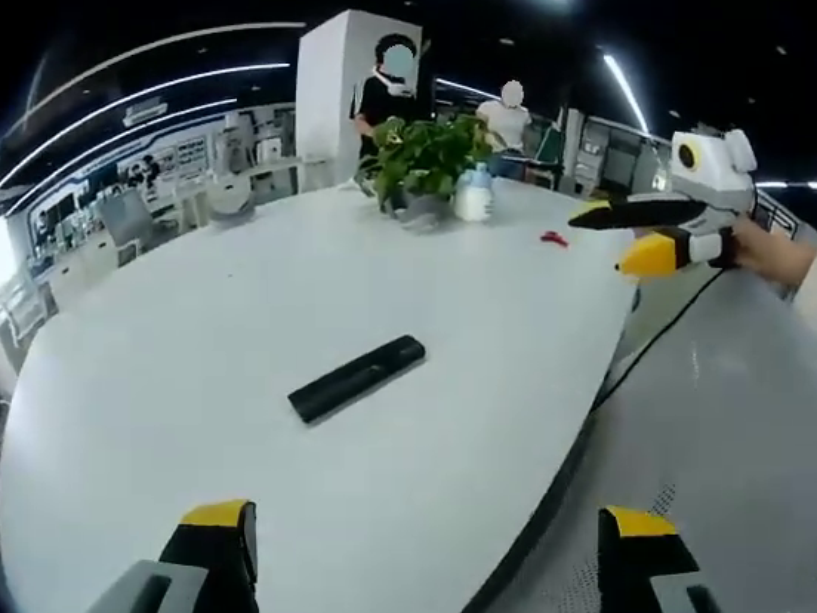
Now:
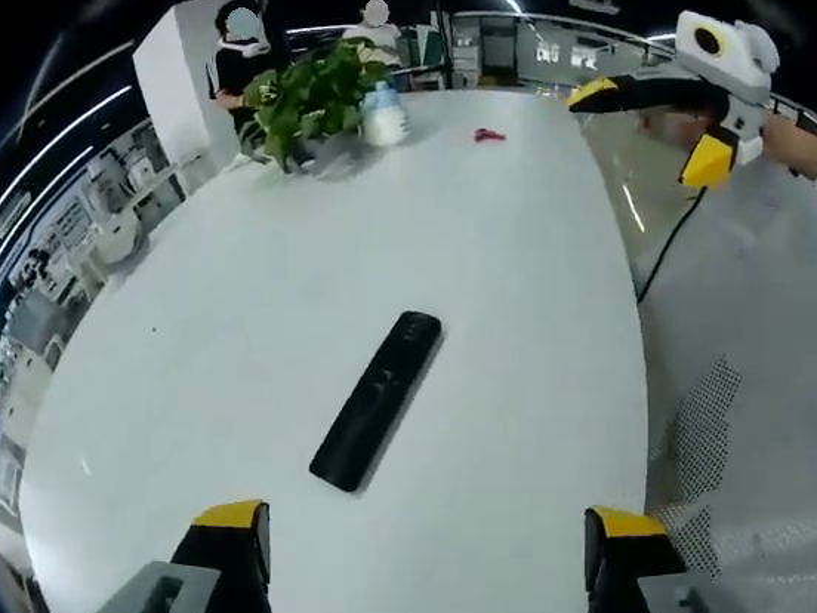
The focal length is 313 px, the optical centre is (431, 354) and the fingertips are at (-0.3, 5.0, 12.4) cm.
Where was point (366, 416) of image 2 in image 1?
[344, 382]
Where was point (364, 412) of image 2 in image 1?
[344, 379]
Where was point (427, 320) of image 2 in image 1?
[418, 346]
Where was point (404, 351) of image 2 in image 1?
[393, 358]
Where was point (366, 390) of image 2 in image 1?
[353, 368]
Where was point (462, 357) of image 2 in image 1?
[431, 376]
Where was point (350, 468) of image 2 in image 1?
[314, 410]
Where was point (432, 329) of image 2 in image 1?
[418, 353]
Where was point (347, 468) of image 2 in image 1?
[313, 405]
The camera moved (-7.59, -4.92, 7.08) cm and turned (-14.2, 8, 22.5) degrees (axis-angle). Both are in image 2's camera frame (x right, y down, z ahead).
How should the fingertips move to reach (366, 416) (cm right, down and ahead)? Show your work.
Same point in image 1: (344, 382)
Lens distortion: small
Corrected for the turn = (344, 382) rotated by (14.2, -8, -22.5) degrees = (299, 347)
Shift in y = 347 - 416 = -69 px
Pixels from centre = 347 - 354 = -7 px
Depth = (focal length * move down - pixels from centre * move ahead) / shift = (313 * (-4.92) - (-7) * 7.08) / (-69) = (-1539.96 - (-49.56)) / (-69) = -1490.4 / (-69) = 21.6 cm
Right of the camera ≈ -4.6 cm
Down from the camera ≈ 4.4 cm
Offset = (right, down, depth) - fingertips = (-4.6, 4.4, 21.6) - (-0.3, 5.0, 12.4) = (-4.3, -0.6, 9.2) cm
If I closed now, would that point be between the fingertips? no
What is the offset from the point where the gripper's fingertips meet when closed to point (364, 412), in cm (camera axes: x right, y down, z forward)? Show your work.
Same point in image 1: (344, 379)
Lens distortion: small
Corrected for the turn = (344, 379) rotated by (14.2, -8, -22.5) degrees = (298, 344)
Shift in y = 344 - 412 = -68 px
Pixels from centre = 344 - 354 = -10 px
Depth = (focal length * move down - pixels from centre * move ahead) / shift = (313 * (-4.92) - (-10) * 7.08) / (-68) = (-1539.96 - (-70.8)) / (-68) = -1469.16 / (-68) = 21.6 cm
Right of the camera = (x - centre x) * depth / focal length = (364 - 431) * 21.6 / 313 = -4.6 cm
Down from the camera = (y - centre y) * depth / focal length = (412 - 354) * 21.6 / 313 = 4.0 cm
Offset = (right, down, depth) - fingertips = (-4.6, 4.0, 21.6) - (-0.3, 5.0, 12.4) = (-4.3, -1.0, 9.2) cm
If I closed now, would that point be between the fingertips? no
